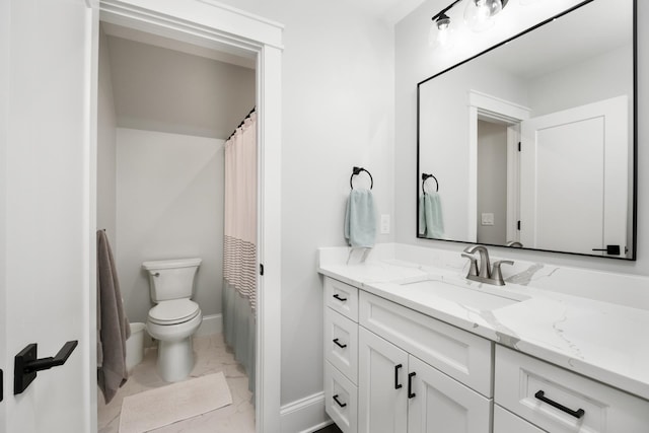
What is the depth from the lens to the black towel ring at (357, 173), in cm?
174.3
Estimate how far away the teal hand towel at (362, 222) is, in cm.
168.5
